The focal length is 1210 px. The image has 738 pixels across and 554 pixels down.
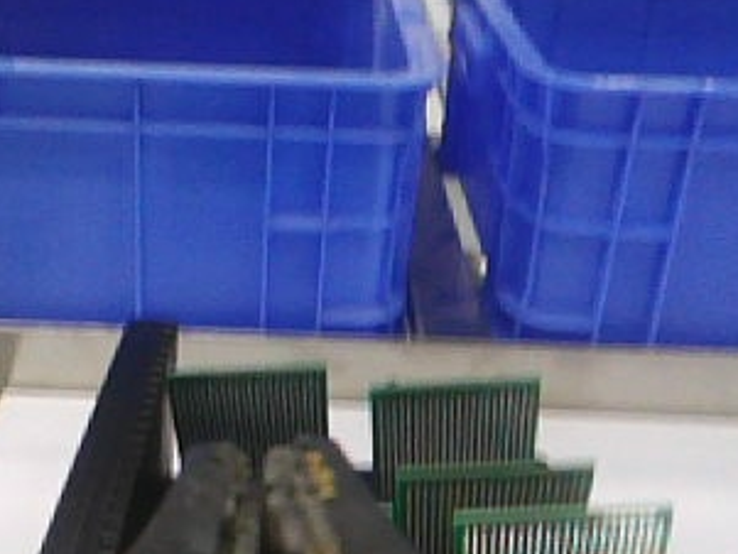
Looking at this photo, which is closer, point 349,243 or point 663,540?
point 663,540

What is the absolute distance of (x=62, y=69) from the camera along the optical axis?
1.762 ft

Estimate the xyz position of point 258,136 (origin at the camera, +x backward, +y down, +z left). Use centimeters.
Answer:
(-56.1, -6.6, 5.2)

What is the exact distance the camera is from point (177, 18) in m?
0.83

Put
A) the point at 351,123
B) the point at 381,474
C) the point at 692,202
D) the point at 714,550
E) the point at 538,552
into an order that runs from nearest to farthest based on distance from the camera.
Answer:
the point at 538,552, the point at 381,474, the point at 714,550, the point at 351,123, the point at 692,202

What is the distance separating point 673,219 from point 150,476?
31.6 centimetres

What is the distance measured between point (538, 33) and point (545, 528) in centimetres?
56.0

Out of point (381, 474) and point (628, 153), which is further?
point (628, 153)

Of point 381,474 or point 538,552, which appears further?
point 381,474

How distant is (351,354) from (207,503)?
51.4 centimetres

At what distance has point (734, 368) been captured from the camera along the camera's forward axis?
0.63m

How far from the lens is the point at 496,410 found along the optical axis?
0.43 meters

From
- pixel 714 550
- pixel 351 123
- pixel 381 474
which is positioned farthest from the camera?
pixel 351 123

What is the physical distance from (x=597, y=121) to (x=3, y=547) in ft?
1.07

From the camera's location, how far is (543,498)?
386 mm

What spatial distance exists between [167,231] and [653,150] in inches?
9.22

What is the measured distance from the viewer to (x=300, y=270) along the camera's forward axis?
0.60 m

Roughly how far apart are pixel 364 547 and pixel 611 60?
806 mm

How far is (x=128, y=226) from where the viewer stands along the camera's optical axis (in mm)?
581

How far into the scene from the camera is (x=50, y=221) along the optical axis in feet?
1.89

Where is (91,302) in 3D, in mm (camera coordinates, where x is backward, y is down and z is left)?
(-601, 13, 140)

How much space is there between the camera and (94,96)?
1.790 ft

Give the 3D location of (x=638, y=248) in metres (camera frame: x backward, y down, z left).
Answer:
(-0.610, -0.014, -0.132)
